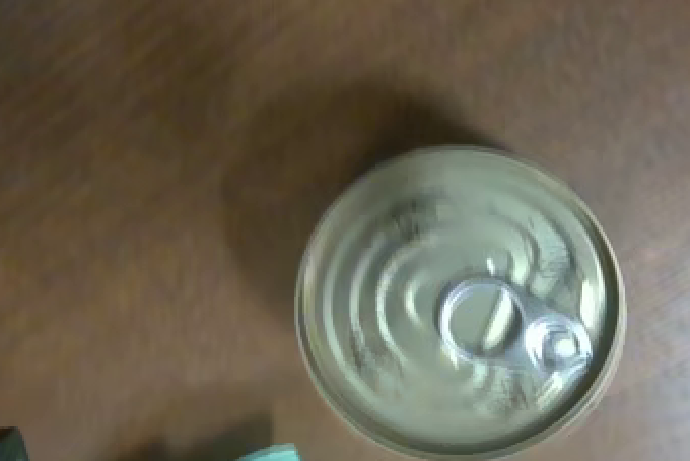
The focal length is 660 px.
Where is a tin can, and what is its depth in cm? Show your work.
Pixel: (459, 297)
Edges: (297, 304), (624, 304)
Size in the image = 624 - 297 = 327 px
True size ≈ 7.6 cm
Distance from the camera = focal length * true size / size in the image = 660 * 7.6 / 327 = 15.3 cm
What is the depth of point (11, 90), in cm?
18.5
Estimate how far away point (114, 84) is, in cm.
18.3
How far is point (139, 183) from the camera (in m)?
0.187
